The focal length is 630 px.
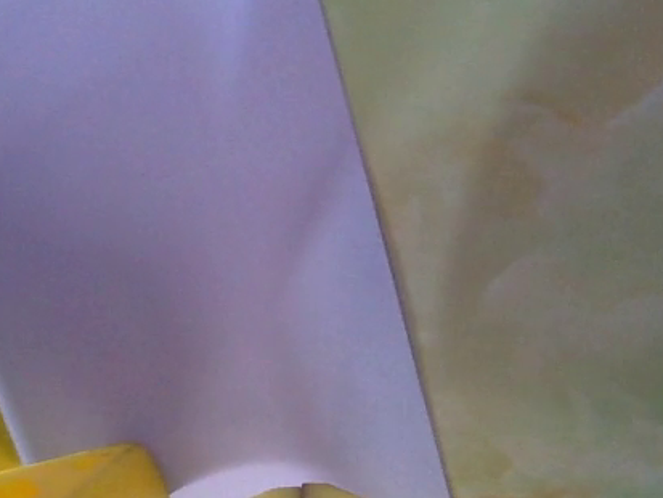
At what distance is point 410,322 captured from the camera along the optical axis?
0.268 feet

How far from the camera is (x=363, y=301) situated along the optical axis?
0.278 ft

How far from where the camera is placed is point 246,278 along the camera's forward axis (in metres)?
0.096

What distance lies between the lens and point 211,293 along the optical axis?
102mm

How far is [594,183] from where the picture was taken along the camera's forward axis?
0.064m

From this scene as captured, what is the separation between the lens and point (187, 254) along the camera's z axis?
0.336ft

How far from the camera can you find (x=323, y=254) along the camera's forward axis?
0.283 ft

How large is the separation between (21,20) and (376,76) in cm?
7.0

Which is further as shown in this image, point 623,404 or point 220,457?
point 220,457

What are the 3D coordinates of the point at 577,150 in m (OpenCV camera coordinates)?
(0.024, -0.010, 0.064)

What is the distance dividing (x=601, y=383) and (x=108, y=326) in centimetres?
8.8

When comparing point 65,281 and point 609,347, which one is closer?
point 609,347

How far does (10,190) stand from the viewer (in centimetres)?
11.9

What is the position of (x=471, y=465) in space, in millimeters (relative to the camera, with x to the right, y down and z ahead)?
(18, 29, 83)

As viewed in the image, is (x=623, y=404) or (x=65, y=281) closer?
(x=623, y=404)

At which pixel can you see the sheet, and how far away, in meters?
(142, 222), 0.106 meters

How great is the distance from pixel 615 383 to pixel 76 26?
9.3cm

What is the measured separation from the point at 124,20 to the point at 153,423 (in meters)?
0.075
